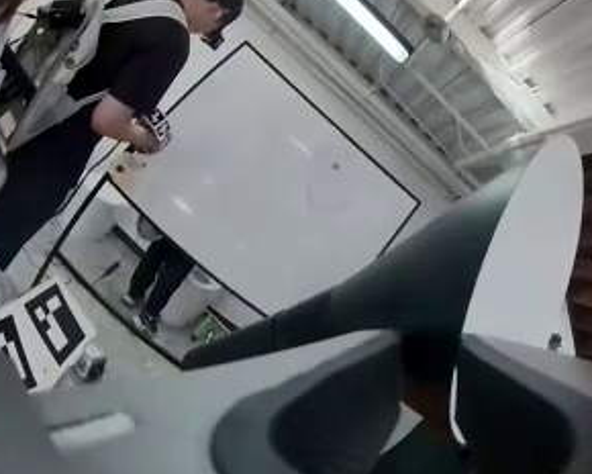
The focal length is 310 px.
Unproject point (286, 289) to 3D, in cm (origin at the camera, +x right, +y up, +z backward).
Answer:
(-4.7, -24.7, -155.9)

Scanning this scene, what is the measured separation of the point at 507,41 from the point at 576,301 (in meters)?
2.26

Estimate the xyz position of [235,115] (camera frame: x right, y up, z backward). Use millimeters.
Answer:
(-313, 565, -1499)

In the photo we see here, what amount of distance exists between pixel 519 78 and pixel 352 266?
169.8cm

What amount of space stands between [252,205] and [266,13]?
256.7cm

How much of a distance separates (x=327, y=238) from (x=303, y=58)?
8.325 feet

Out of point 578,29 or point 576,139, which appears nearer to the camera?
point 578,29

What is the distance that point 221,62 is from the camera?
148.8 cm

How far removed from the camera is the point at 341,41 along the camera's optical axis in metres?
3.03

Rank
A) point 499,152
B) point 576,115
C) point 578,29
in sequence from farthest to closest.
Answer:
point 499,152 → point 576,115 → point 578,29

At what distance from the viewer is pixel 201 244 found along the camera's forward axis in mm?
1543

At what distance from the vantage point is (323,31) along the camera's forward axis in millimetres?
3127

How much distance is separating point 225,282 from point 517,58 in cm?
219.6

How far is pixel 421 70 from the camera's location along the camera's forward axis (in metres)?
2.37

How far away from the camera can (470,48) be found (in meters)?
1.51

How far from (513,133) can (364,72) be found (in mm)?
1883

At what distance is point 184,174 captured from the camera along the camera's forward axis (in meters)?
1.52

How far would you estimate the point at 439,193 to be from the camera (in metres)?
3.33

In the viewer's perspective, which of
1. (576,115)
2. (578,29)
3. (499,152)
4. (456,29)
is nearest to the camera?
(578,29)

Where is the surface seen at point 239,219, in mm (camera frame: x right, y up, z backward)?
(-261, 78, -1534)

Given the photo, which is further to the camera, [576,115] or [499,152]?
[499,152]

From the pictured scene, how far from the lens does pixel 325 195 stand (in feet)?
4.99

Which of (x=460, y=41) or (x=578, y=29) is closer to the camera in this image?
(x=578, y=29)
